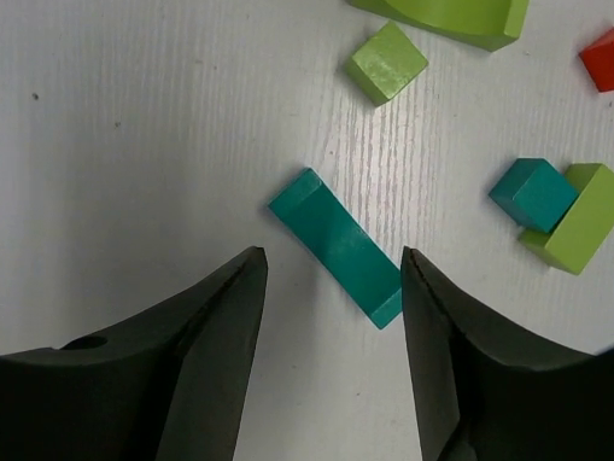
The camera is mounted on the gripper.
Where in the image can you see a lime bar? <582, 217>
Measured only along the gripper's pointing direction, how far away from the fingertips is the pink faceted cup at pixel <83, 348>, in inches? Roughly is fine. This photo doesn't show any pink faceted cup.
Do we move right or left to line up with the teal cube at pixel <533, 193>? right
